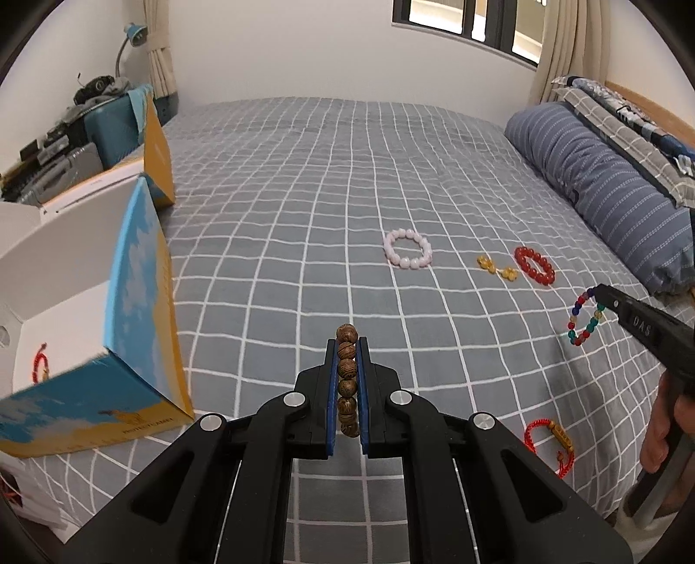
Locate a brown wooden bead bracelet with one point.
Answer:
(348, 378)

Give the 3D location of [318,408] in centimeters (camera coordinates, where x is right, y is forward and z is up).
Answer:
(-0.8, 7.4, -3.7)

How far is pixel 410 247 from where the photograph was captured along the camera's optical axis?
0.338 meters

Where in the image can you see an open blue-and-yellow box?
(87, 313)

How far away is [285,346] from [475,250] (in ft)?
0.929

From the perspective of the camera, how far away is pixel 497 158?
73.7 centimetres

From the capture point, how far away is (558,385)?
0.663ft

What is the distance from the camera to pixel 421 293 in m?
0.277

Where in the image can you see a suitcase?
(113, 126)

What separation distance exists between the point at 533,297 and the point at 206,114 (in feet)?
3.951

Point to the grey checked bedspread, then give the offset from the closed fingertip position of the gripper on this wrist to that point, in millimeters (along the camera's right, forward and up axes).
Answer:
[304,195], offset (-68, 295, 184)

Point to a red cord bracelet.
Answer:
[552, 443]

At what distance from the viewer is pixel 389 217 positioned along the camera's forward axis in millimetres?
391

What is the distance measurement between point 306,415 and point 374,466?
134 mm

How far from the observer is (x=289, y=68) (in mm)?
824

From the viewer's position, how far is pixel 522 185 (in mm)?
605

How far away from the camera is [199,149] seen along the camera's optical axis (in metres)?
0.634

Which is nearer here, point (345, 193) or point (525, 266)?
point (525, 266)

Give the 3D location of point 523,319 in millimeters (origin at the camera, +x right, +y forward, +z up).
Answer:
(207, 260, -39)

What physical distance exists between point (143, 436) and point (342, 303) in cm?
22.8

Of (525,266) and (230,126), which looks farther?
(230,126)

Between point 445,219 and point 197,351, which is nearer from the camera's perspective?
point 197,351
